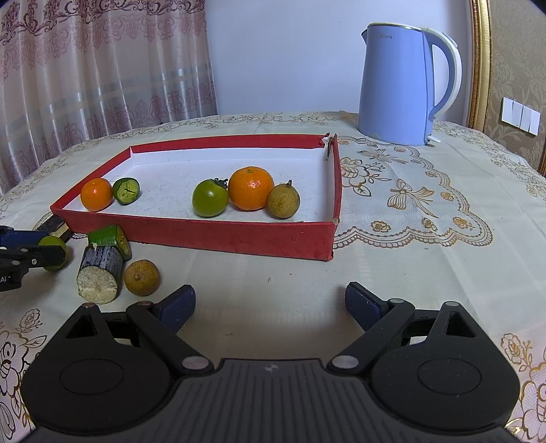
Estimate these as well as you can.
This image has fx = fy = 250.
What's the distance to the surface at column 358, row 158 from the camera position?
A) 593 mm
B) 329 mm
B
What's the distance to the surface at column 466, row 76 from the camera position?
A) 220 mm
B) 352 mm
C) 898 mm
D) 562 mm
D
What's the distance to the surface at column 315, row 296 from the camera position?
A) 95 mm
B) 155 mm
B
